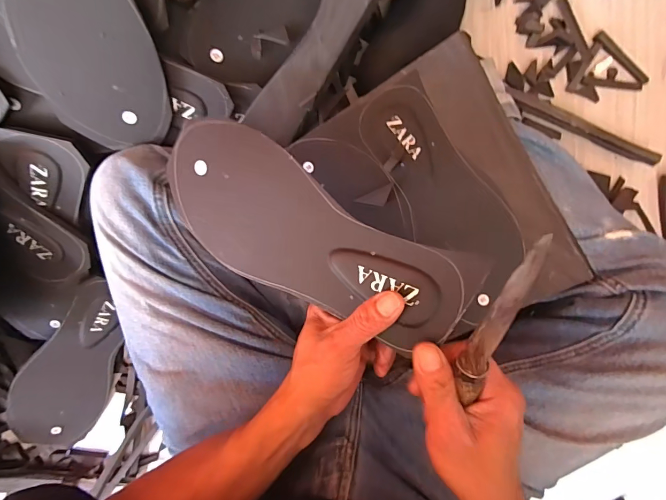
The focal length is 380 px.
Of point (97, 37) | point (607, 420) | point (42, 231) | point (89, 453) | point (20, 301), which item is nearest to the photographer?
point (97, 37)

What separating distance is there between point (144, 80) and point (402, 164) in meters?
0.247

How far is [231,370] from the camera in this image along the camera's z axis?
14.53 inches

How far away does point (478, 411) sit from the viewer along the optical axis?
24.5 centimetres

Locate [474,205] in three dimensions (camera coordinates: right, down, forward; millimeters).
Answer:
(139, -43, 372)

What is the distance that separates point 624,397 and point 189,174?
0.417 meters

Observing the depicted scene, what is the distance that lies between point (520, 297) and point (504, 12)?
42.3cm

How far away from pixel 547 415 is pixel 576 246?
0.163 meters

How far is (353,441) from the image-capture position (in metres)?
0.363

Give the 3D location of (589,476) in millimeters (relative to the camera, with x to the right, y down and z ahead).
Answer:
(364, 321, 534)

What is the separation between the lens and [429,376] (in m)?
0.244

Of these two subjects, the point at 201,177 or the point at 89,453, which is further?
the point at 89,453

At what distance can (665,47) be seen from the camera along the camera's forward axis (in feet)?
1.501

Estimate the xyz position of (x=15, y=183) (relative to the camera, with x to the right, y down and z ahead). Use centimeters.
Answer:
(-29.9, -6.2, 35.5)

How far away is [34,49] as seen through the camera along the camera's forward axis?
0.297 meters

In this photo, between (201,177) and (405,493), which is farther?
(405,493)

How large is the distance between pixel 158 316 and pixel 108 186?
4.94 inches

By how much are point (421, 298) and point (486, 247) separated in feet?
0.511

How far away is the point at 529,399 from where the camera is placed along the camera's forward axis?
14.17 inches

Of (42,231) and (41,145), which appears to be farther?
(42,231)

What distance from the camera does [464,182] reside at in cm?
36.9

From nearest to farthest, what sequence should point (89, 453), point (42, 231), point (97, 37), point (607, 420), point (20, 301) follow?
point (97, 37)
point (607, 420)
point (42, 231)
point (20, 301)
point (89, 453)

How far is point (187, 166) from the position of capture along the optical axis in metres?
0.303
